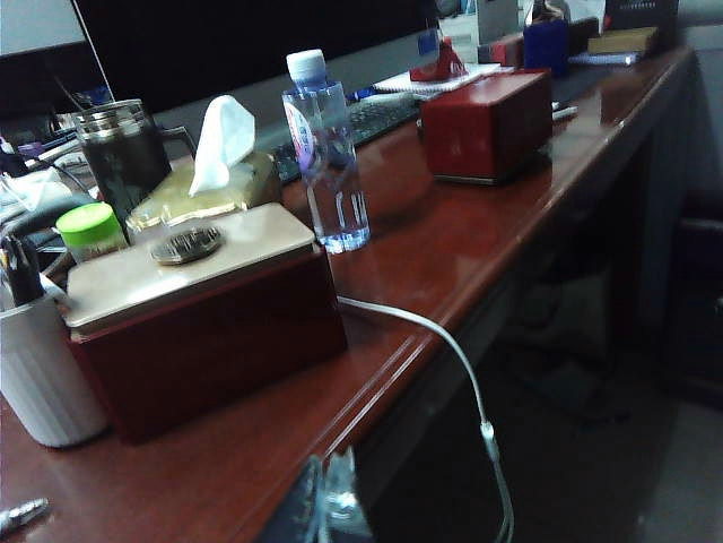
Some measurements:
Left or right of the gripper: the dark red box at (x=205, y=328)? -> Left
If you want to line up with the pen holder at (x=40, y=367), is it a left or a right move? -> Left
Tell me how much farther the gripper must advance to line up with the dark red box at (x=205, y=328). Measure in inches. -> 7.4 inches
Along the approach axis, how far is the pen holder at (x=40, y=367) ahead of the jaws, in inches? -> 6.4 inches
